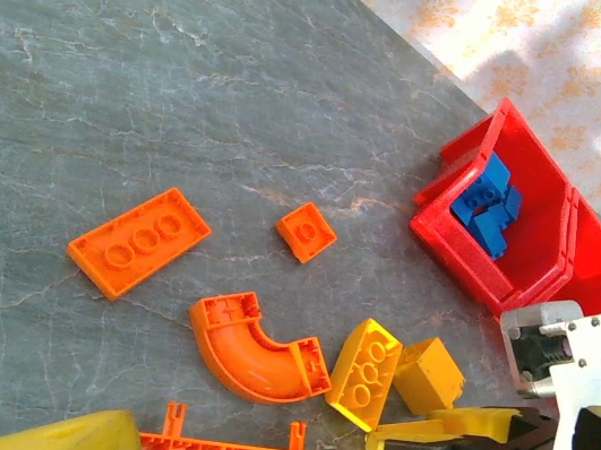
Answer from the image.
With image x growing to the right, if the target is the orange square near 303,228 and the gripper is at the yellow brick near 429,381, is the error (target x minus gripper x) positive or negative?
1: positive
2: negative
2: negative
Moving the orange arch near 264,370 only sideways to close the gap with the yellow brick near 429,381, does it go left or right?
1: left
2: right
2: right
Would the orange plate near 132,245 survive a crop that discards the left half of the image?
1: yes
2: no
2: no
